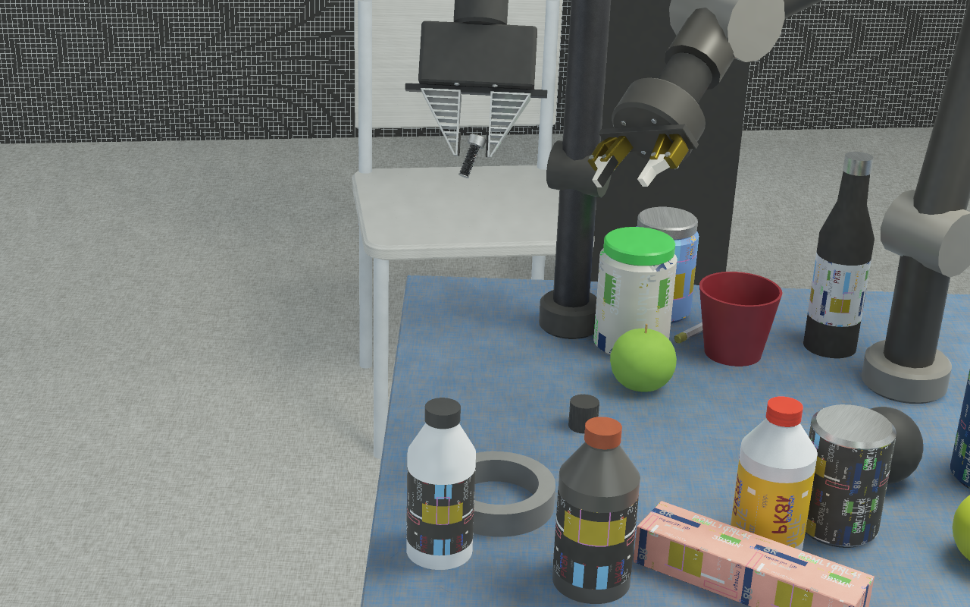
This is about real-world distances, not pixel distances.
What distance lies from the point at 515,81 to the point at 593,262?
187.2 centimetres

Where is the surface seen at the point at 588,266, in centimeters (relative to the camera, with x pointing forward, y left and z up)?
(161.7, -11.7, 4.2)

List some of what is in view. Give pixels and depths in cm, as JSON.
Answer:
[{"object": "cup", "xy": [736, 323], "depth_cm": 155.6}, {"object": "bottle", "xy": [440, 489], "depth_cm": 119.5}]

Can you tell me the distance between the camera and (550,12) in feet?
9.46

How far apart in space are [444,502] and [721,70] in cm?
44.2

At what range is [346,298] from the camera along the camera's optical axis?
11.445ft

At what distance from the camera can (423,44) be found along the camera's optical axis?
1260 millimetres

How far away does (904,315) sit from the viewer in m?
1.51

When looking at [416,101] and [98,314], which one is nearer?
[416,101]

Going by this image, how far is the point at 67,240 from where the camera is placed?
3.75m

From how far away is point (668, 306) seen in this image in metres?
1.57

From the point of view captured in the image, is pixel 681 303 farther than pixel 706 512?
Yes

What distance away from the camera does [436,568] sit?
123.0cm

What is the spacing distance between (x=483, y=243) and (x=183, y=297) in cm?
109.3

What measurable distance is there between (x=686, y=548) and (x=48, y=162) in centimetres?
345.0

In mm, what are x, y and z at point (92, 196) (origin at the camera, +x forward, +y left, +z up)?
(4037, 1111, 304)

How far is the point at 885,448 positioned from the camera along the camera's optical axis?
4.063 feet

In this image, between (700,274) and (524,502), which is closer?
(524,502)
